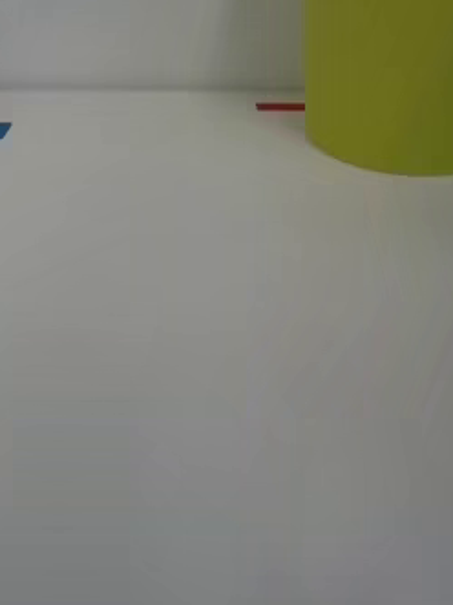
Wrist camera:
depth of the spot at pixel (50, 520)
0.268 metres
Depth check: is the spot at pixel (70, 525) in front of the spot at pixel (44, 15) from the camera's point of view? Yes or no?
yes
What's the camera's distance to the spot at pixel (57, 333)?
0.363 metres
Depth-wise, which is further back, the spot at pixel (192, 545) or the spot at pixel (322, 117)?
the spot at pixel (322, 117)
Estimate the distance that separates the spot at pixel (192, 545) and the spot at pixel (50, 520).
0.055 metres
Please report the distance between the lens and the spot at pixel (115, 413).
0.317 metres
